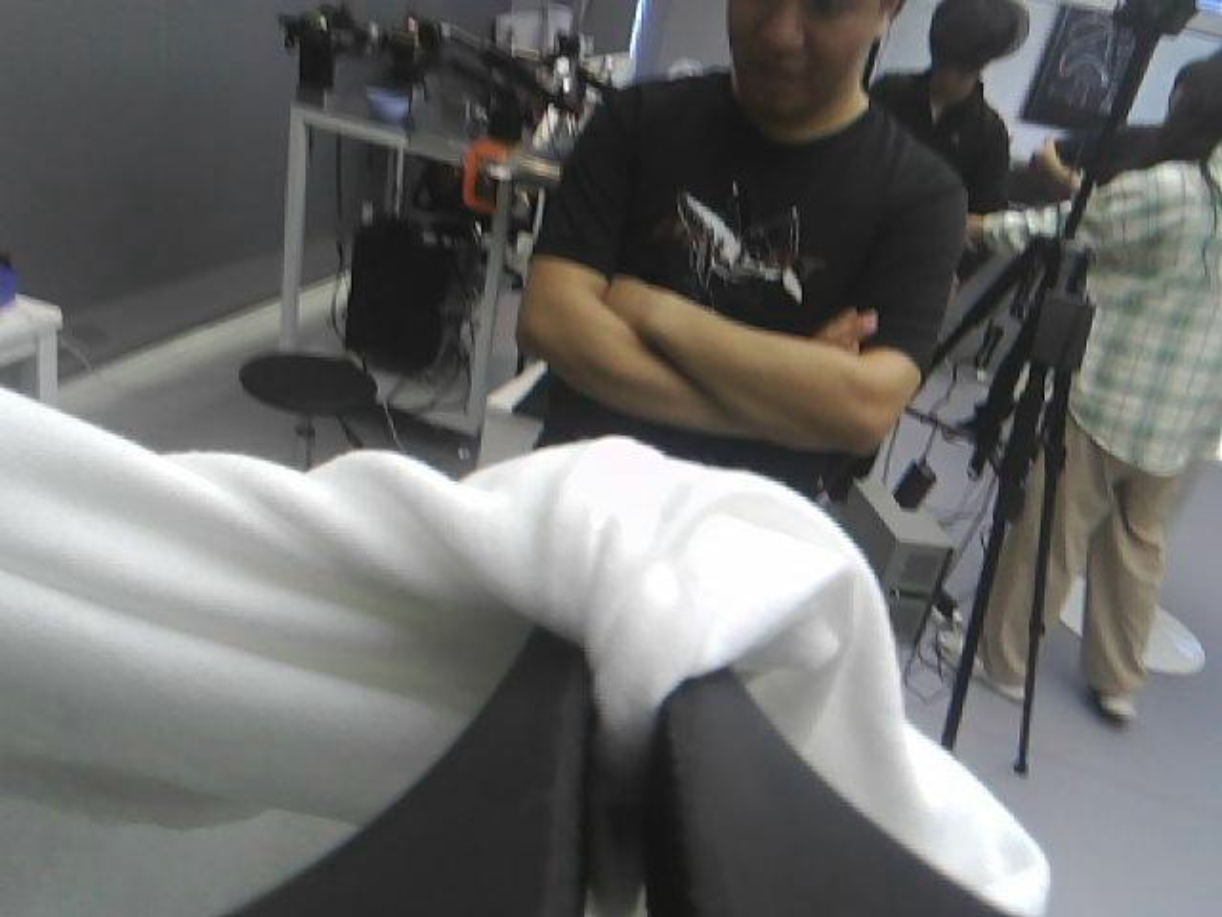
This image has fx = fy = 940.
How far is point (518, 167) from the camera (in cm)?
272.2
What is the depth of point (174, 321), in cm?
349.6
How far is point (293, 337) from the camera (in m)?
3.312
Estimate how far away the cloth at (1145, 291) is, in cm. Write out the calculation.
Physical span ≈ 61.2 cm
Opposite edges: (1145, 170), (1145, 470)
Apparent span = 470 - 170 = 300 px
Distance = focal length * physical span / apparent span = 940 * 61.2 / 300 = 191.8 cm
